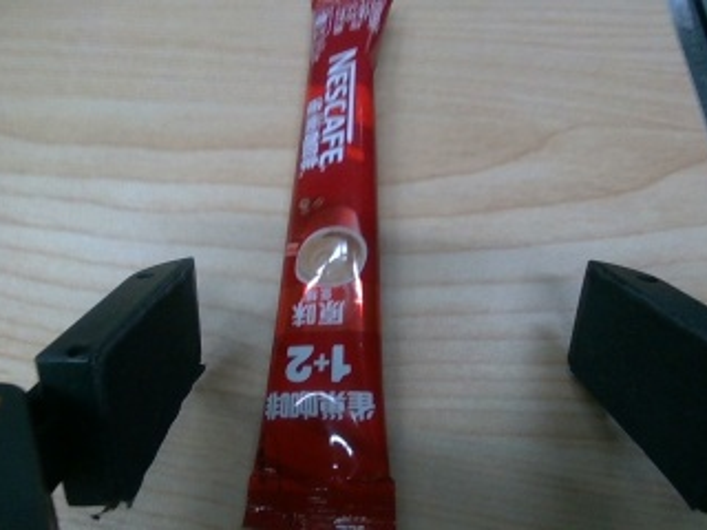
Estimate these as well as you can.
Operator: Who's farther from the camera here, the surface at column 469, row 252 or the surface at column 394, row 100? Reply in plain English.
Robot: The surface at column 394, row 100, by depth.
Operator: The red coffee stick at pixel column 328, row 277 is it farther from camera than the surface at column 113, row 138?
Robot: nope
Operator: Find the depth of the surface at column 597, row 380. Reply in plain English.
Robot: I'd say 9.1 cm.
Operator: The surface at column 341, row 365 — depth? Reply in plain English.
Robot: That's 9.4 cm.
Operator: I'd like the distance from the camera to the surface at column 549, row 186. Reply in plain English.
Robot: Looks like 12.6 cm.
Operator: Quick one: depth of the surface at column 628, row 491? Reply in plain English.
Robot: The depth is 9.2 cm.
